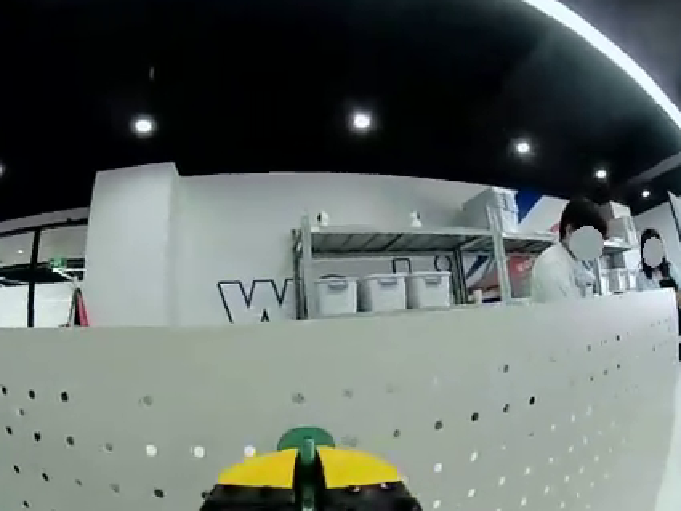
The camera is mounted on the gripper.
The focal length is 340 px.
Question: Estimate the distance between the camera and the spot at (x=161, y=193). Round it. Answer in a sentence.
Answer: The distance from the camera to the spot at (x=161, y=193) is 2.33 metres.

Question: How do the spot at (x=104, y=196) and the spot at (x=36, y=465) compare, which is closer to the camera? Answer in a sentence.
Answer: The spot at (x=104, y=196) and the spot at (x=36, y=465) differ in depth, and the closer of them is the spot at (x=36, y=465).

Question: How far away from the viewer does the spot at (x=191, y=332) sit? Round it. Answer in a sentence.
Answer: The spot at (x=191, y=332) sits 0.15 metres from the camera.

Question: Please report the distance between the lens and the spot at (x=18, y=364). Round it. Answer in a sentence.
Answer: The range from the camera to the spot at (x=18, y=364) is 0.12 metres.

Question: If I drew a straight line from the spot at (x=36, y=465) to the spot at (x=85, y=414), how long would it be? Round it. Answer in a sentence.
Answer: The actual distance between the spot at (x=36, y=465) and the spot at (x=85, y=414) is close to 0.06 metres.

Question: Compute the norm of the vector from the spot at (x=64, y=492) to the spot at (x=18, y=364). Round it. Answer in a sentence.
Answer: The spot at (x=64, y=492) and the spot at (x=18, y=364) sit about 0.08 metres from each other.

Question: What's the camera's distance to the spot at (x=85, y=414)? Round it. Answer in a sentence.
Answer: The distance from the camera to the spot at (x=85, y=414) is 0.12 metres.

